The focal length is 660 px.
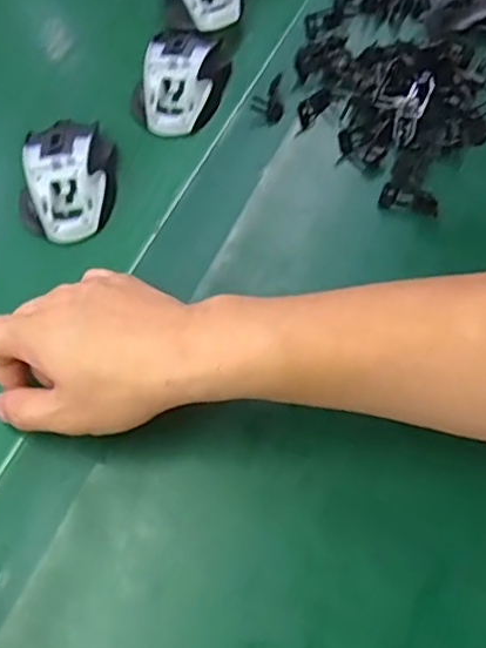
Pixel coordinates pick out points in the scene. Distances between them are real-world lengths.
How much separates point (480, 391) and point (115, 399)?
0.192 meters

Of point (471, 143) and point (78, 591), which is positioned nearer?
point (78, 591)

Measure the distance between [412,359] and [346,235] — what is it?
16.8cm

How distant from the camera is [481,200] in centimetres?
50.0

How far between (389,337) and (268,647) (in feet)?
0.589

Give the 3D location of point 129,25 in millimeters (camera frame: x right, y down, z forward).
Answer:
(-212, -558, 1199)

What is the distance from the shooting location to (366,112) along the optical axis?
525mm

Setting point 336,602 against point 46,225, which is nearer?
point 336,602

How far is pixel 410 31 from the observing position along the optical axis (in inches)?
22.79

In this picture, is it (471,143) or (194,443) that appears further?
(471,143)

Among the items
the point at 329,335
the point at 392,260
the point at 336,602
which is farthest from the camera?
the point at 392,260

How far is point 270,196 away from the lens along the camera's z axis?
49.2cm

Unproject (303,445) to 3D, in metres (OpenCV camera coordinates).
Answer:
(0.037, 0.074, 0.408)

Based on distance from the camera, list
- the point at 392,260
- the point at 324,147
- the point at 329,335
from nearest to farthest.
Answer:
the point at 329,335
the point at 392,260
the point at 324,147

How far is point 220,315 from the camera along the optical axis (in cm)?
36.2

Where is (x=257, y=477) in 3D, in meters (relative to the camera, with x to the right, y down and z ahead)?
(0.009, 0.092, 0.401)

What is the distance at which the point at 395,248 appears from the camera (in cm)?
48.0

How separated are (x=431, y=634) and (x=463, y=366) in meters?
0.155

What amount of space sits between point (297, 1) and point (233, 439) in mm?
466

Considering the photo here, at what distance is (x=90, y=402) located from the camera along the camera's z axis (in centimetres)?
36.4

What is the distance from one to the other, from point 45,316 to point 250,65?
0.384m

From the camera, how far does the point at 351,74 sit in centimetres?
53.3

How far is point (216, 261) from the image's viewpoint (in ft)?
1.558
